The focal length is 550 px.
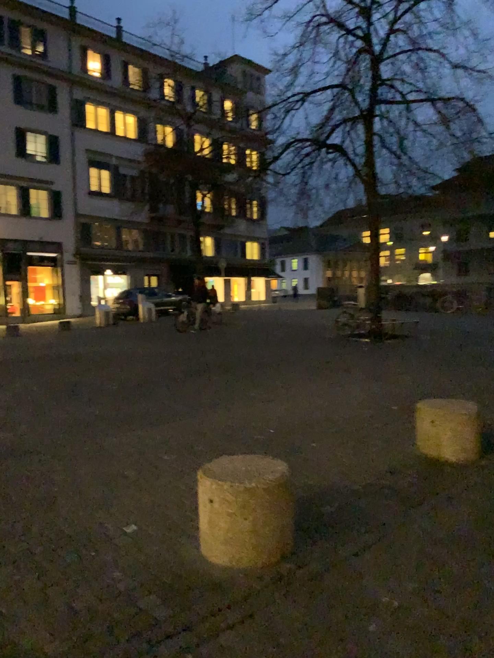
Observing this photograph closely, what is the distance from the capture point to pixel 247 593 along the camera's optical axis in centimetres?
238

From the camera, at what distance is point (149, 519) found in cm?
316

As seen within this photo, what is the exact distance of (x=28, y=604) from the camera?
2.31 m

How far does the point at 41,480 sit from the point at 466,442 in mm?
3191

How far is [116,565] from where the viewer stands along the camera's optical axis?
2.63 m

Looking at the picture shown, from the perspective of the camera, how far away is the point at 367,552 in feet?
9.02

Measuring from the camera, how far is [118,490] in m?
3.60

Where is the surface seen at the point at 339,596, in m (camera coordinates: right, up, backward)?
(0.40, -1.18, -2.35)

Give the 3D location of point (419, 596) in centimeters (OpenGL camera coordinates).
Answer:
(75, -118, -235)

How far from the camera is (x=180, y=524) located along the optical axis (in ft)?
10.1

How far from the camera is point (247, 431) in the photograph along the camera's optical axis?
4887mm

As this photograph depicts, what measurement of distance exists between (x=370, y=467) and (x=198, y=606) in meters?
2.07

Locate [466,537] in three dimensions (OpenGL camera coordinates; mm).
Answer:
(1179, -1157, -2930)

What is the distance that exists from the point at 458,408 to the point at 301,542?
209cm

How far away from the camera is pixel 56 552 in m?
2.77
